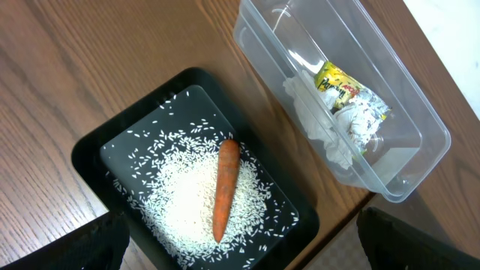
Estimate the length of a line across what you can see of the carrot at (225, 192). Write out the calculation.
Real span ≈ 12.8 cm
Edge pixels: (221, 239), (230, 139)
Apparent span = √((230 - 221)² + (239 - 139)²) = 100 px
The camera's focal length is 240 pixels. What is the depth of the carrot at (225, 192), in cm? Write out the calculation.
Distance = focal length · real span / apparent span = 240 · 12.8 / 100 = 30.7 cm
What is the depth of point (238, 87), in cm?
35.4
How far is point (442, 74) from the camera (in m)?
0.459
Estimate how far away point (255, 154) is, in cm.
34.2
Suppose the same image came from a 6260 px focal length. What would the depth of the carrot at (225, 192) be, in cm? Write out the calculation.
Distance = focal length · real span / apparent span = 6260 · 12.8 / 100 = 801.3 cm
